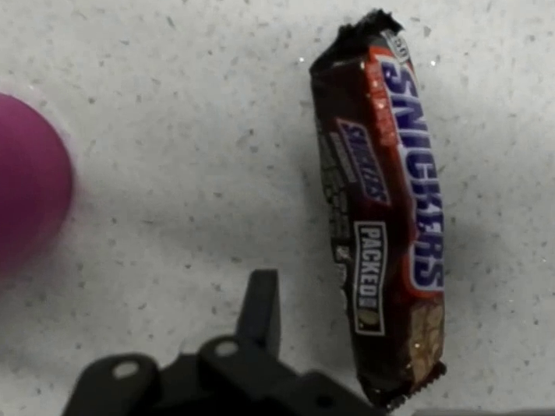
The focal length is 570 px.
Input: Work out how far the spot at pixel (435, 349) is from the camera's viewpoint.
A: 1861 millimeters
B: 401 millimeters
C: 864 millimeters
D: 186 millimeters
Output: D
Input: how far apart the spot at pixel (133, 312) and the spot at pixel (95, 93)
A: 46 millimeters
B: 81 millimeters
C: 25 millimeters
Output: B
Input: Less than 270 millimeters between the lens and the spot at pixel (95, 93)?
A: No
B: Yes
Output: B
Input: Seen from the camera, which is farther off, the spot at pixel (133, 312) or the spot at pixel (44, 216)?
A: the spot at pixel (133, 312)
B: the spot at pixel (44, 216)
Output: A
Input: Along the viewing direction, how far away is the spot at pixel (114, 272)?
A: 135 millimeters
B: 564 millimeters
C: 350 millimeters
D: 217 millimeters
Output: D
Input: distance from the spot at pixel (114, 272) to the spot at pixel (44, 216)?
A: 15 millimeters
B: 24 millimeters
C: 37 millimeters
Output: C
